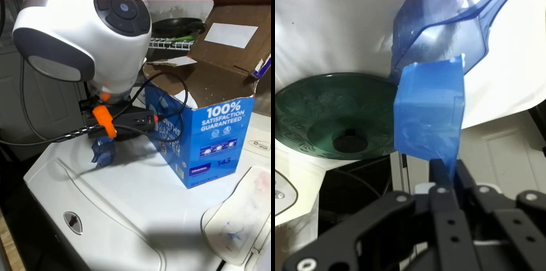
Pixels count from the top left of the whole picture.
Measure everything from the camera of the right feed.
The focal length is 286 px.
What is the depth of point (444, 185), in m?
0.130
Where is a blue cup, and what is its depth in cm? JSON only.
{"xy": [449, 42], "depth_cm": 22.8}
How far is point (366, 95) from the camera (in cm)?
36.5
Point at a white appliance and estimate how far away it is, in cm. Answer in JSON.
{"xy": [331, 42], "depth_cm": 30.2}
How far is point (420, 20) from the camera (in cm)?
21.6
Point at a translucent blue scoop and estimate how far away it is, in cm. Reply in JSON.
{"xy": [429, 113], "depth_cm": 16.0}
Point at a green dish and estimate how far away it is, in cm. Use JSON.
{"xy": [328, 105], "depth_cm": 36.8}
